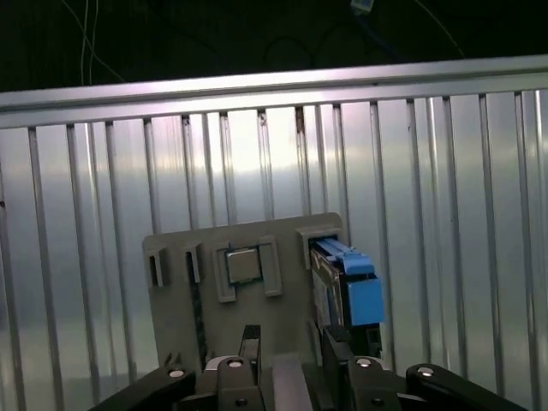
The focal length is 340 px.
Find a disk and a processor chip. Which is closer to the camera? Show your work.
Disk: pixel (342, 277), depth ≈ 20.6 cm
Processor chip: pixel (243, 266), depth ≈ 34.3 cm
Depths: 20.6 < 34.3
Answer: disk
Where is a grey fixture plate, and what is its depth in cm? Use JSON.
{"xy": [175, 324], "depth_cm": 35.2}
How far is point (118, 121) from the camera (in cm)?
35.3
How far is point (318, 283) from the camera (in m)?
0.287
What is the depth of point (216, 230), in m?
0.351
